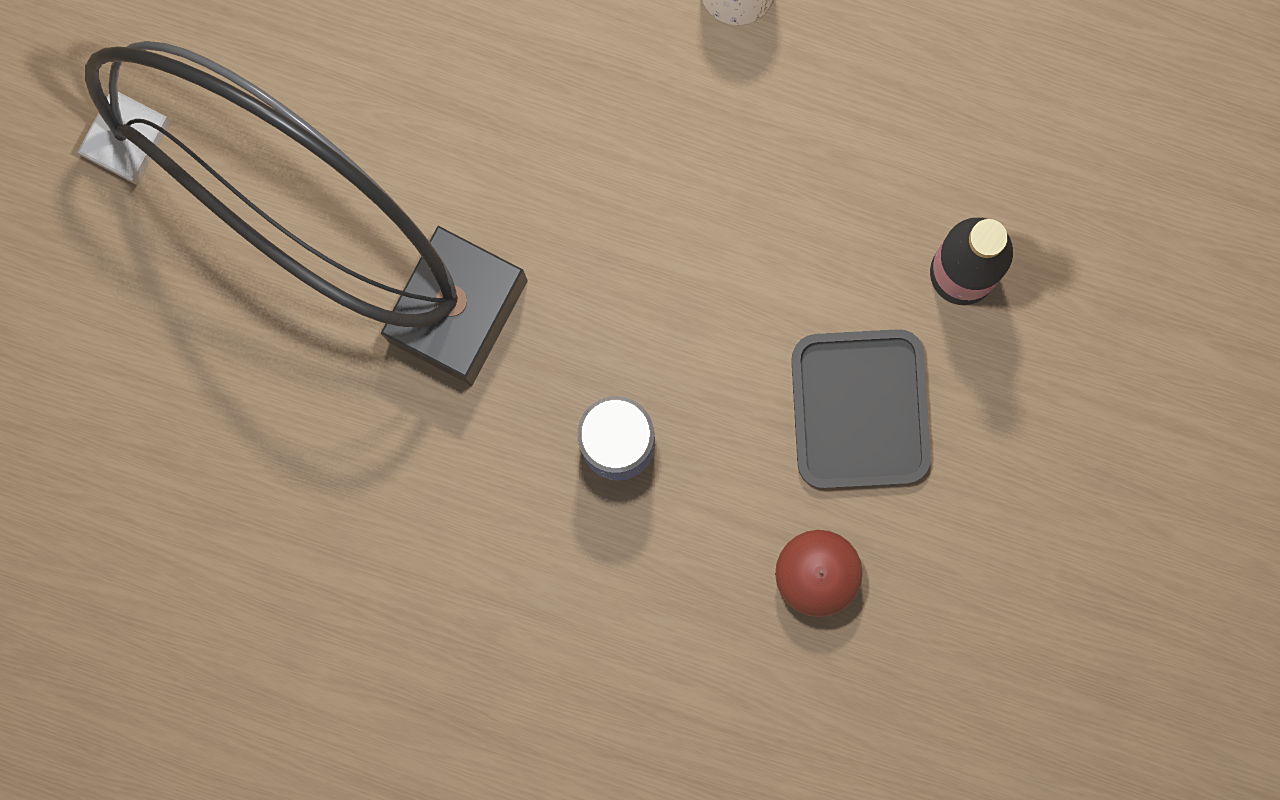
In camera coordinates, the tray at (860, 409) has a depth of 2.76m.
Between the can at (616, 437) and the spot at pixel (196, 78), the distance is 0.47m.
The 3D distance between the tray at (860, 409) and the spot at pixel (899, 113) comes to 0.27m.
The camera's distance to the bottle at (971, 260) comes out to 2.59m.
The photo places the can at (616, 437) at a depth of 2.64m.
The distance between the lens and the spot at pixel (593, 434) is 2.64m.
